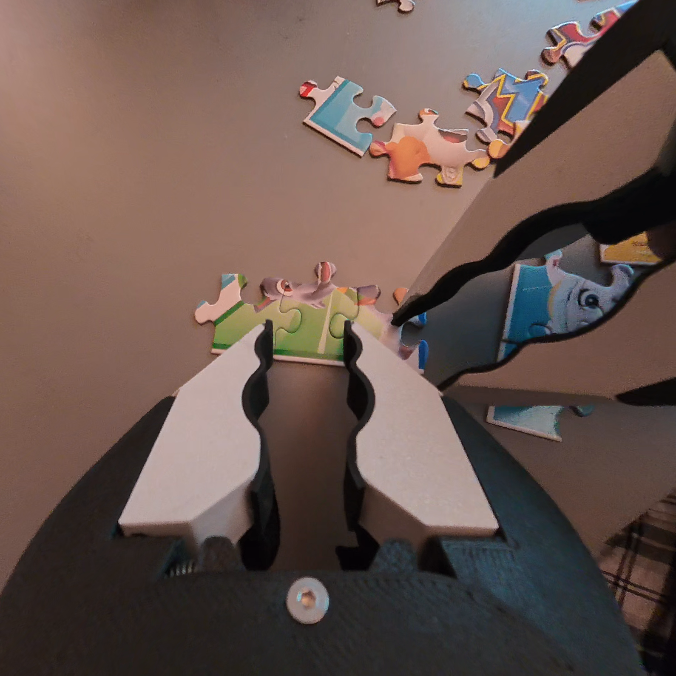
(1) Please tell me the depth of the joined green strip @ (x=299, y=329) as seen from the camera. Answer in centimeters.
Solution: In this image, the depth of the joined green strip @ (x=299, y=329) is roughly 16 cm.
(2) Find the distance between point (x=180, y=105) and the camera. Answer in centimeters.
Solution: Relative to the camera, point (x=180, y=105) sits at a depth of 19 cm.
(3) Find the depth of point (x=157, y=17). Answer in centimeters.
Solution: Point (x=157, y=17) is at a depth of 20 cm.
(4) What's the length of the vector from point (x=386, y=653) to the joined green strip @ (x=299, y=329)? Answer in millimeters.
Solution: The direct distance between point (x=386, y=653) and the joined green strip @ (x=299, y=329) works out to 131 mm.
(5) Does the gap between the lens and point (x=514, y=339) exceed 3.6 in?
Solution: yep
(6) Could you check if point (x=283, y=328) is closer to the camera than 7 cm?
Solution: nope
